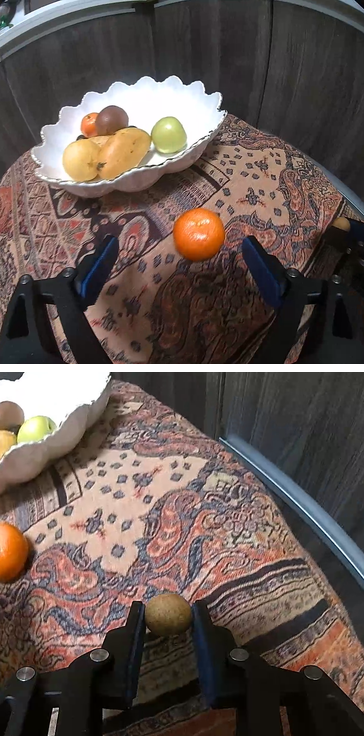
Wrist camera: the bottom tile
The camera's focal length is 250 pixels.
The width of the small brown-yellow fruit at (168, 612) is two centimetres.
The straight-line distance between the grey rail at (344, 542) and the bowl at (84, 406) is thirty-one centimetres.
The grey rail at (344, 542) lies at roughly twenty-four centimetres from the camera.
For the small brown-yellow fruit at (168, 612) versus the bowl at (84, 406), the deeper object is the bowl.
